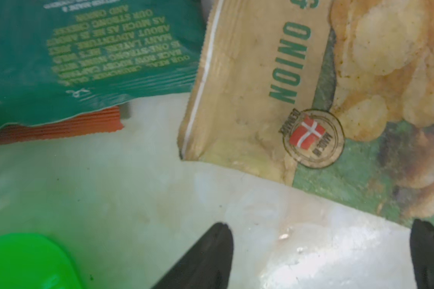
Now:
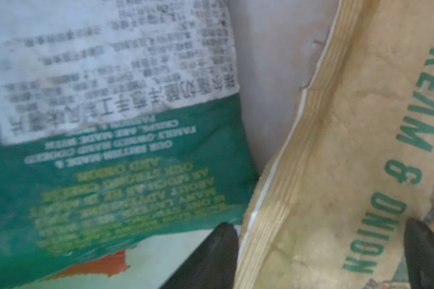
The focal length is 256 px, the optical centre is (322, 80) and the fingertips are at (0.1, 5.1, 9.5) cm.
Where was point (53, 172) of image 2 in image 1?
[61, 15]
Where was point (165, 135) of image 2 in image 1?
out of view
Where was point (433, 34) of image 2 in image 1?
out of view
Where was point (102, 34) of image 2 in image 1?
out of view
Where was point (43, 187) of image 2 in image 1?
[54, 25]
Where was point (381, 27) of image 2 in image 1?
out of view
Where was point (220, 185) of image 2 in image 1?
[175, 33]
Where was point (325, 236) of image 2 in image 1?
[253, 67]
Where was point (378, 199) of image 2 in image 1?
[288, 26]
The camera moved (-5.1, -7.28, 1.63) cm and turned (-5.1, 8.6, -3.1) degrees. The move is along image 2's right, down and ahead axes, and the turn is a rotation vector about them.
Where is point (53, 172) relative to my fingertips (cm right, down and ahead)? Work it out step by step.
Match in image 1: (61, 15)
Lens distortion: small
Without the rotation = (61, 15) rotated by (5.1, -8.6, 3.1) degrees = (-38, -44)
Parallax in y = -44 - 172 = -216 px
Pixels from centre = -44 - 80 = -124 px
Depth = (focal length * move down - pixels from centre * move ahead) / parallax = (256 * (-7.28) - (-124) * 1.63) / (-216) = (-1863.68 - (-202.12)) / (-216) = -1661.56 / (-216) = 7.7 cm
Right of the camera ≈ -8.1 cm
Down from the camera ≈ 2.6 cm
Offset = (right, down, depth) - fingertips = (-8.1, 2.6, 7.7) - (0.1, 5.1, 9.5) = (-8.2, -2.5, -1.8) cm
Between the fingers? no
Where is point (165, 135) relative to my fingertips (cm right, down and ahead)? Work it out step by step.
Match in image 1: out of view, so can't triangulate
Depth ≈ 8.8 cm
Right of the camera ≈ -5.4 cm
Down from the camera ≈ 1.7 cm
Offset = (right, down, depth) - fingertips = (-5.4, 1.7, 8.8) - (0.1, 5.1, 9.5) = (-5.5, -3.4, -0.7) cm
Between the fingers? no
